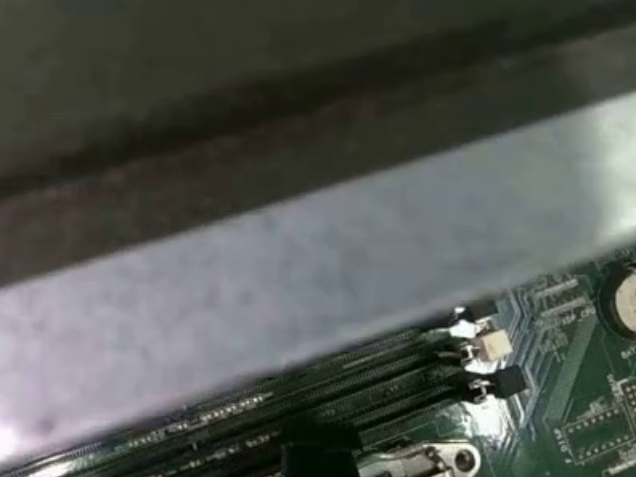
Quick one: depth of the spot at (525, 368)? Give it in meters. Digits only.
0.188
Report the depth value at the spot at (588, 315). Give it in meters. Digits only.
0.193
From the camera, how far is the spot at (561, 469)? Give it in meters. Digits only.
0.186
Camera distance of the spot at (625, 413)? Give it in meters. Digits only.
0.191
What depth would a depth sensor at the camera report for the spot at (564, 338)? Give it in meters. Digits only.
0.191
What is the distance between the spot at (561, 469) and the spot at (564, 338), measured point to point? Give it in meters. Digits only.
0.037
